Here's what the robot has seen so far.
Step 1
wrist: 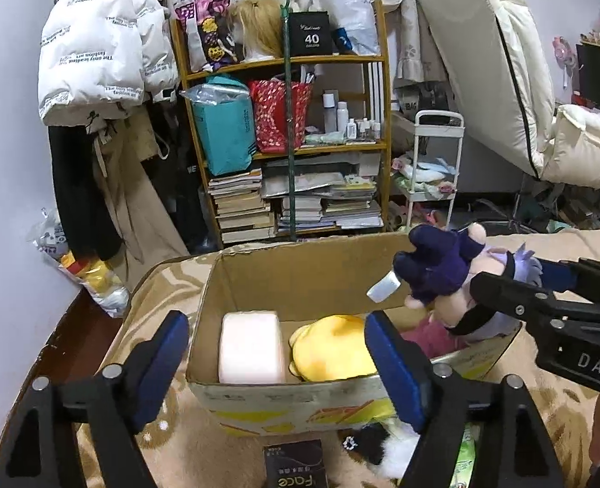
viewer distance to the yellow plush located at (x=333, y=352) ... 226mm
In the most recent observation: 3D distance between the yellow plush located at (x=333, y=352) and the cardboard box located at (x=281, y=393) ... 89mm
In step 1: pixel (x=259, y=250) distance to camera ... 261mm
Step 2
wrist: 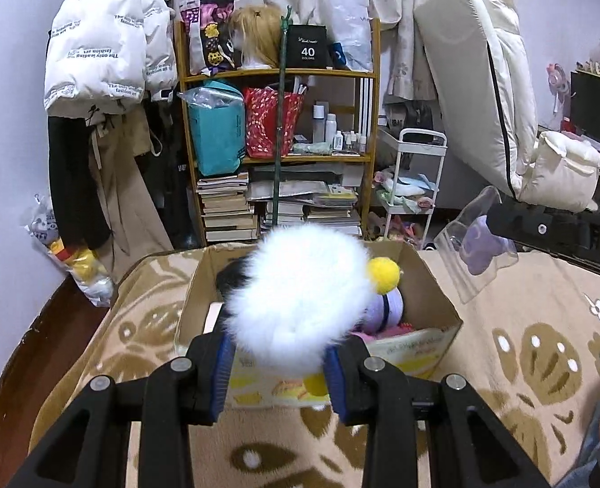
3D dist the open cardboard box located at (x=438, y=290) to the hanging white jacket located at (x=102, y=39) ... 810mm
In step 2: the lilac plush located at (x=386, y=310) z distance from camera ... 298mm
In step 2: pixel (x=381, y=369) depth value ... 76mm
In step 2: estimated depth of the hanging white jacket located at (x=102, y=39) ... 385mm
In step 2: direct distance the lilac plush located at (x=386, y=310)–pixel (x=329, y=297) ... 232mm
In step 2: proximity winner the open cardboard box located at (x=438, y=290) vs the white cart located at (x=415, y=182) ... the open cardboard box
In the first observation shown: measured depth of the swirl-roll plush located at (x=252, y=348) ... 227mm
